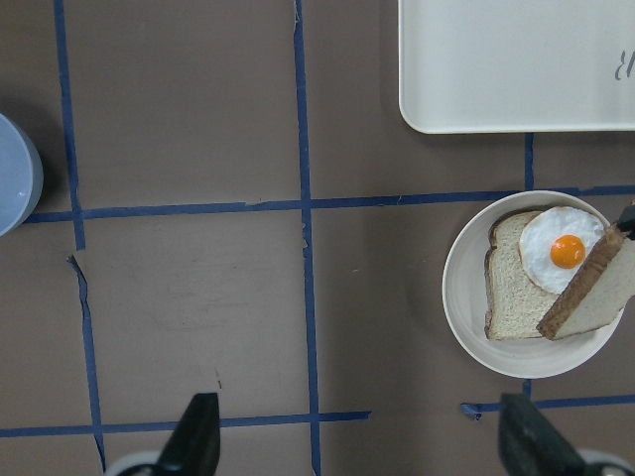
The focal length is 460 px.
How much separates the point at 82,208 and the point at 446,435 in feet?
1.546

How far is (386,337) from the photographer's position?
20.02 inches

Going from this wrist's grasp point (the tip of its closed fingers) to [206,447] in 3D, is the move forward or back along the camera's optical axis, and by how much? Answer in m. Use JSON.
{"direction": "back", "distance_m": 0.029}

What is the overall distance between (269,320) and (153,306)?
0.126 metres

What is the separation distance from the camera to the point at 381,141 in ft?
1.594

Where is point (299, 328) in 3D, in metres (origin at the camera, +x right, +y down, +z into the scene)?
(-0.023, 0.097, 0.505)

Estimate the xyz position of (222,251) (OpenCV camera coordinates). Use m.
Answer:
(-0.104, 0.012, 0.493)

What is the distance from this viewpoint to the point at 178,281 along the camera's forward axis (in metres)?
0.495

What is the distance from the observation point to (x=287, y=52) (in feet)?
1.553

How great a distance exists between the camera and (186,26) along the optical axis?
0.468m

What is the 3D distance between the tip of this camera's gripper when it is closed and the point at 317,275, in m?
0.339

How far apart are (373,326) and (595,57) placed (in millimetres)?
370

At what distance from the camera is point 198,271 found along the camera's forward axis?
495mm

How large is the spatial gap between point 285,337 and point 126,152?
0.259 metres

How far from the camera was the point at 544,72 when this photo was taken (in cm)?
48.1

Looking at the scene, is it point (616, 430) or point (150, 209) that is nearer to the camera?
point (150, 209)

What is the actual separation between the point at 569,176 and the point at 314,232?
0.282 metres

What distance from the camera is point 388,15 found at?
1.550 feet

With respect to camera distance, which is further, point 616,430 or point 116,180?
point 616,430

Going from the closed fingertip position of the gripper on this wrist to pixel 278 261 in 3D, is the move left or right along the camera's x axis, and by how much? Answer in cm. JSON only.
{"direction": "left", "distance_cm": 5.8}

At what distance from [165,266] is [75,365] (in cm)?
14.8

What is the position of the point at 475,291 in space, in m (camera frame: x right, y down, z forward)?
(0.169, 0.056, 0.500)

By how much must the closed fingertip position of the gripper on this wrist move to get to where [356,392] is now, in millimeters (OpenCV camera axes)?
(28, 113, 354)

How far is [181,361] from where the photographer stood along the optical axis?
0.504 meters
